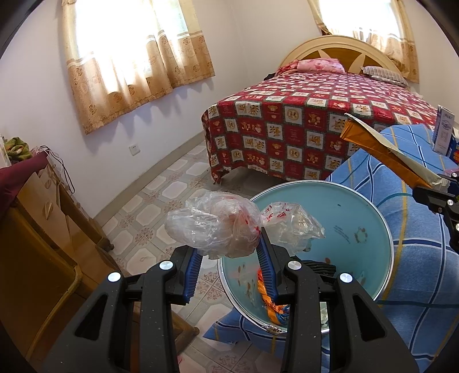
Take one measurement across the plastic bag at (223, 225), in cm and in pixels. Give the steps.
Real size ≈ 5.7 cm
Edge pixels: (165, 221), (259, 229)
Size in the image = √((259 − 165)² + (229 − 221)²) = 94 px
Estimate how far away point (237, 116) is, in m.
0.853
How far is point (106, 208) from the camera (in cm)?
124.3
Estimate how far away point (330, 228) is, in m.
0.280
